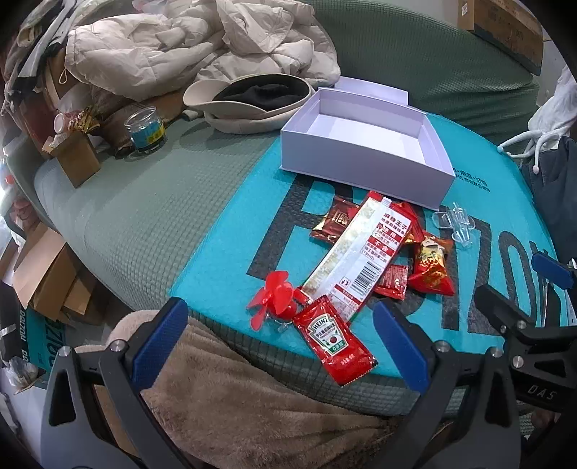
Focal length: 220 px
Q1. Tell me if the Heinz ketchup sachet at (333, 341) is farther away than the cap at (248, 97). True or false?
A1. false

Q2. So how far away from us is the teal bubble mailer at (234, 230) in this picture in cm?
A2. approx. 24.2 cm

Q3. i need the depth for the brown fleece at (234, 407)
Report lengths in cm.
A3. approx. 13.0 cm

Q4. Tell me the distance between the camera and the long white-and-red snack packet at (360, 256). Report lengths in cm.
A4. approx. 19.1 cm

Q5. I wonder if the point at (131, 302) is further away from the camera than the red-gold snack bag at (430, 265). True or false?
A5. true

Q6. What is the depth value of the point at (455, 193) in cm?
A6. approx. 26.2 cm

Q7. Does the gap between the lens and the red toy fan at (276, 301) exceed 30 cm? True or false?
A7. false

